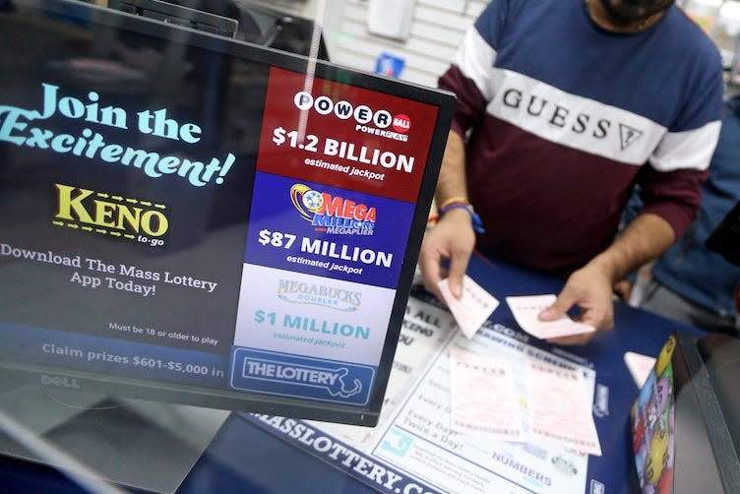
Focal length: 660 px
1. Tell me the width of the printed ticket paper at (x=560, y=407) in the real world. (Unit: cm)
7cm
2. Tell me the actual length of the printed ticket paper at (x=560, y=407). (Unit: cm)
11cm
3. For this image, determine the depth of the printed ticket paper at (x=560, y=407). (Unit: cm)
67cm
4. Estimate how far from the lens the beaded bracelet at (x=468, y=210) is. (Unit: cm)
84cm
